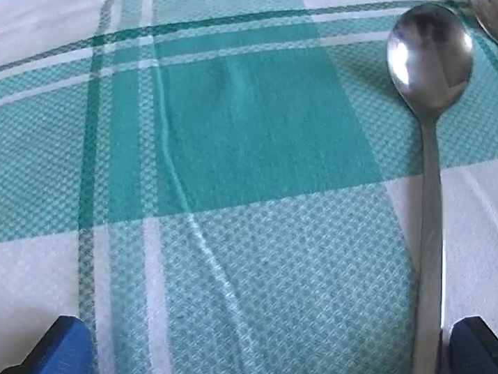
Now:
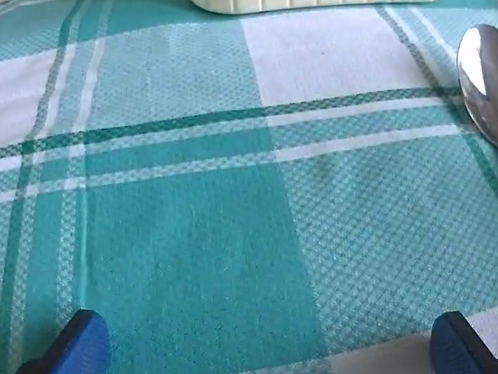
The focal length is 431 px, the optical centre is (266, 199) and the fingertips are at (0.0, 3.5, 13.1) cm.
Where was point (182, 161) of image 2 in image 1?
[243, 45]
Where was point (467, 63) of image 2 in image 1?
out of view
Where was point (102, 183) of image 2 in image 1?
[174, 62]
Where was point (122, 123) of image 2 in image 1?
[186, 20]
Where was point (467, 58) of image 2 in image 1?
out of view
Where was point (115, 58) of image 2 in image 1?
out of view
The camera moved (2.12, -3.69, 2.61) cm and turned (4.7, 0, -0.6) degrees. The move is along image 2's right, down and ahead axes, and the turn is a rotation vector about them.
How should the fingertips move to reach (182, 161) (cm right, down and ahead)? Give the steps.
In image 1: (243, 45)
Lens distortion: too large to triangulate
Estimated depth ≈ 15.3 cm
Right of the camera = (x - centre x) * depth / focal length = (182 - 266) * 15.3 / 431 = -3.0 cm
Down from the camera = (y - centre y) * depth / focal length = (161 - 199) * 15.3 / 431 = -1.3 cm
From the fingertips = (right, down, depth) - fingertips = (-3.0, -1.3, 15.3) - (0.0, 3.5, 13.1) = (-3.0, -4.8, 2.2) cm
If I closed now, would that point be between the fingertips? no
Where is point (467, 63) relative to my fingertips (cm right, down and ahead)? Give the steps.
In image 1: out of view, so can't triangulate
Estimated depth ≈ 16.6 cm
Right of the camera ≈ 8.7 cm
Down from the camera ≈ -5.9 cm
From the fingertips = (right, down, depth) - fingertips = (8.7, -5.9, 16.6) - (0.0, 3.5, 13.1) = (8.7, -9.4, 3.5) cm
If I closed now, would that point be between the fingertips? no
